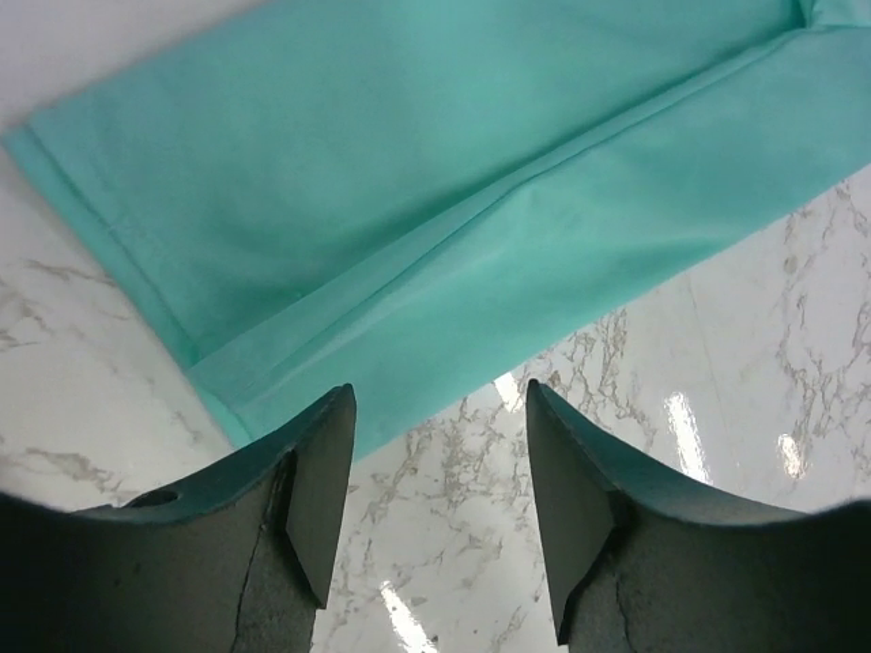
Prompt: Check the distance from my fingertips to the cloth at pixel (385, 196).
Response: around 5.3 in

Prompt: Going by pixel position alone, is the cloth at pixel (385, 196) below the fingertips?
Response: no

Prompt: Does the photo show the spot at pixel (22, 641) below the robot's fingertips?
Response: yes

